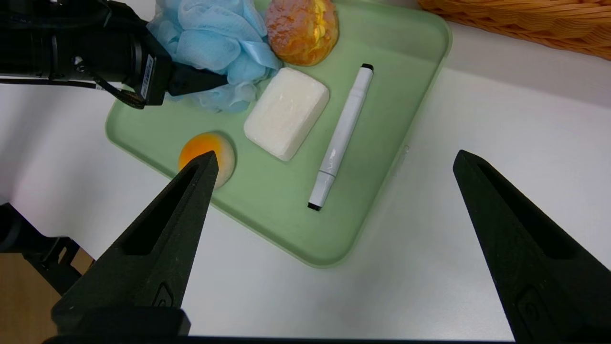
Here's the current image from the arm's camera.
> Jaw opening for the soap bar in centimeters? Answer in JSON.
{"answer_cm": 6.3}
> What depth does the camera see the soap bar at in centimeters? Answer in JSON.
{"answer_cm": 31.1}
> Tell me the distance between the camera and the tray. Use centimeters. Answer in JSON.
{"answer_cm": 31.7}
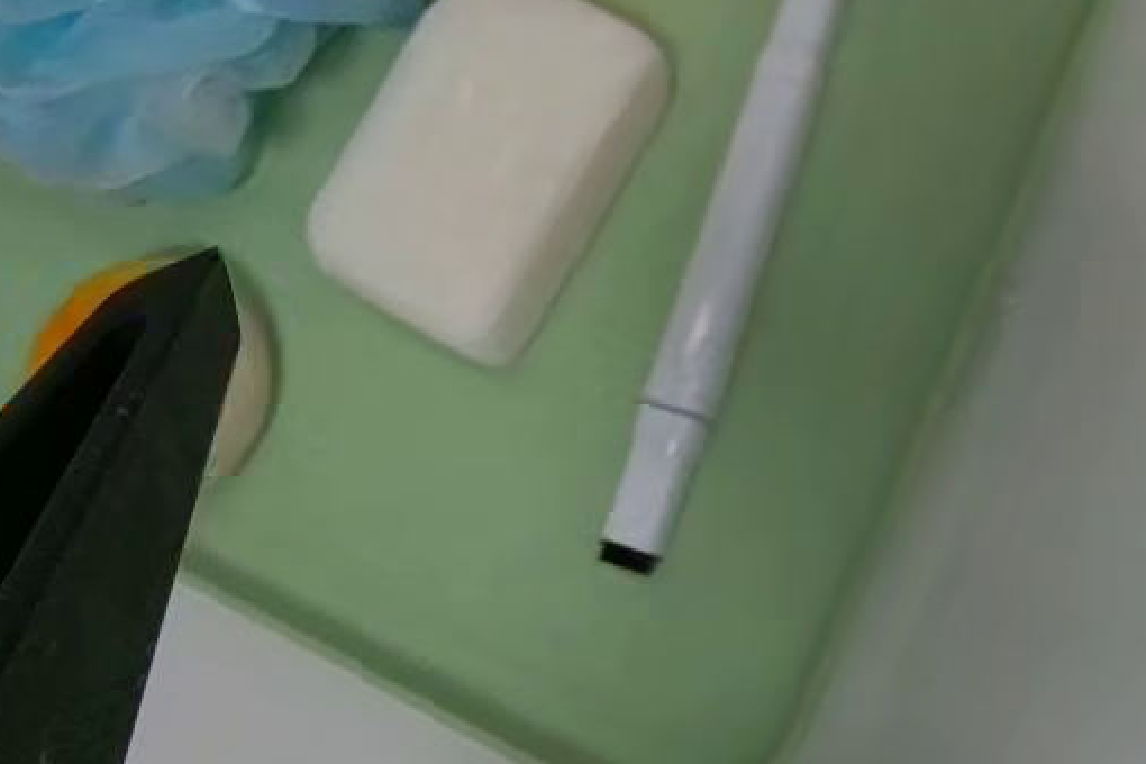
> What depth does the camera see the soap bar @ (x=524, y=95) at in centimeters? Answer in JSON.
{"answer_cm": 34.1}
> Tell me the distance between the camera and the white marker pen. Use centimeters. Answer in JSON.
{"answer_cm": 33.6}
